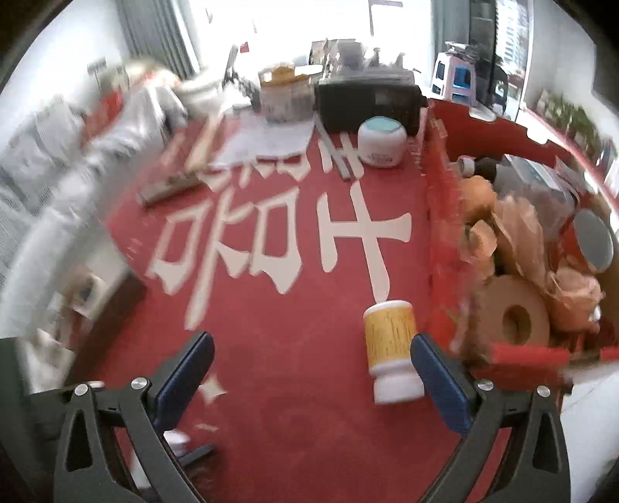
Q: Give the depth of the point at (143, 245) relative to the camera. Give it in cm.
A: approximately 25.6 cm
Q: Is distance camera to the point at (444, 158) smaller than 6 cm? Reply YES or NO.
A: NO
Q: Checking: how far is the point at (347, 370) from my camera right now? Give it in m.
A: approximately 0.154 m
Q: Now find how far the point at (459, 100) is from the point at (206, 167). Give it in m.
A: approximately 2.289 m
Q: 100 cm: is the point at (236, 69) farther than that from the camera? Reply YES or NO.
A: NO
